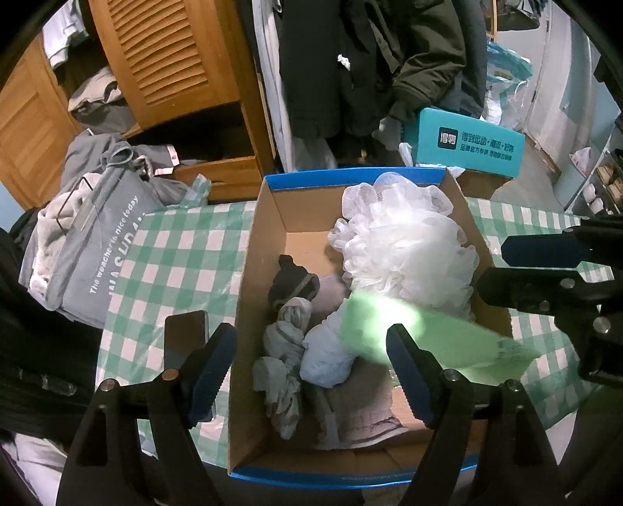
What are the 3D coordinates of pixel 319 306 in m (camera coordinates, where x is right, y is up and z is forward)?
(0.011, -0.050, 0.269)

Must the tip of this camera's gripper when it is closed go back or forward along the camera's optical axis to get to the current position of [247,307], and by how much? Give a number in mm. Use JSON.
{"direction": "forward", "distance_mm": 73}

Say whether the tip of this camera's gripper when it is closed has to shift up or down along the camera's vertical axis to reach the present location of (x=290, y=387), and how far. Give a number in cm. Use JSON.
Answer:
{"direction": "down", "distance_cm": 7.8}

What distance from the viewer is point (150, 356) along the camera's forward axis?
0.920 ft

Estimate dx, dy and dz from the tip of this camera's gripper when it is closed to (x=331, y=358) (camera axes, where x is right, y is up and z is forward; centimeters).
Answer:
(1.9, -4.7, 6.1)

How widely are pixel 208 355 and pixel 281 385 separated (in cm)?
13.2

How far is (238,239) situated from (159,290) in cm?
16.0

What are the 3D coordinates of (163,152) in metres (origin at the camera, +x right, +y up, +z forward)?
(-0.545, 0.407, 0.697)

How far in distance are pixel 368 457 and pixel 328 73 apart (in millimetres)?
635

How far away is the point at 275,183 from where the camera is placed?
27.6 cm

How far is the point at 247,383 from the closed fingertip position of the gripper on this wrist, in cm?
10.1

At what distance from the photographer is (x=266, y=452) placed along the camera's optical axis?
18.6 cm

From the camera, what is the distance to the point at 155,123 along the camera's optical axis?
55.4cm

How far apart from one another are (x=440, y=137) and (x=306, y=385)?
0.545m

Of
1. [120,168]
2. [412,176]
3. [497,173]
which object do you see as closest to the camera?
[412,176]

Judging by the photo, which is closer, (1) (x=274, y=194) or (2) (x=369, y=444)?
(2) (x=369, y=444)

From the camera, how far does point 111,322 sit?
0.297 metres

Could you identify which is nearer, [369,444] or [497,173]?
[369,444]

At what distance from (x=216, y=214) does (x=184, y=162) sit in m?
0.570

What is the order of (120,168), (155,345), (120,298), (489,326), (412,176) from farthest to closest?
(120,168) → (120,298) → (155,345) → (412,176) → (489,326)

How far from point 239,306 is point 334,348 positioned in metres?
0.086

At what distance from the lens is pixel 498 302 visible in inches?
3.28

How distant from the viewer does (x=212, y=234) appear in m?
0.373

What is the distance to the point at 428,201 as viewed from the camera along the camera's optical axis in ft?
0.638

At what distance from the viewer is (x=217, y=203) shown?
35.26 inches

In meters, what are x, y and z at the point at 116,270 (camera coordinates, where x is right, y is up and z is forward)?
(-0.384, -0.016, 0.359)

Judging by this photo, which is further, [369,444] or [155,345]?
[155,345]
